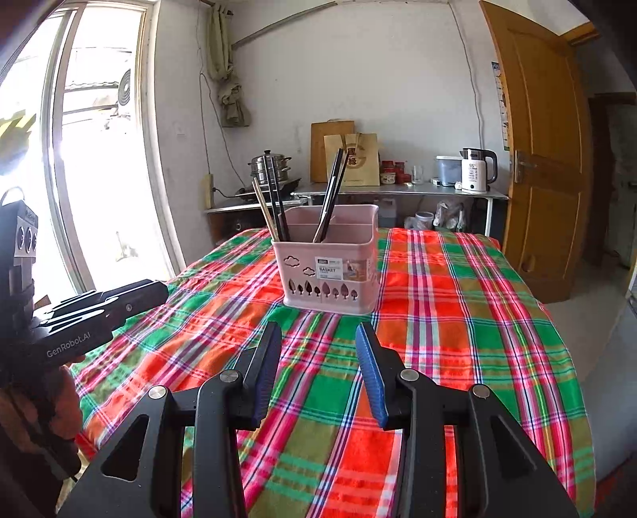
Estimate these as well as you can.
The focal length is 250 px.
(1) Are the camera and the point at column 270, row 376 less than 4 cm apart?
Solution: no
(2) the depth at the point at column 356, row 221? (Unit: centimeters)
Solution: 38.5
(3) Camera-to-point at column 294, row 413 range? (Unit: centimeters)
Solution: 21.5
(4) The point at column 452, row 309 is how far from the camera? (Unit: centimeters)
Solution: 32.3
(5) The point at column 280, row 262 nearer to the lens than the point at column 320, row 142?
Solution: yes
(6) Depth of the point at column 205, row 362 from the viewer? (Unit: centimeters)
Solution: 28.5
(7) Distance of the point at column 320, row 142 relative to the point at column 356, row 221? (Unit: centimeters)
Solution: 140.3
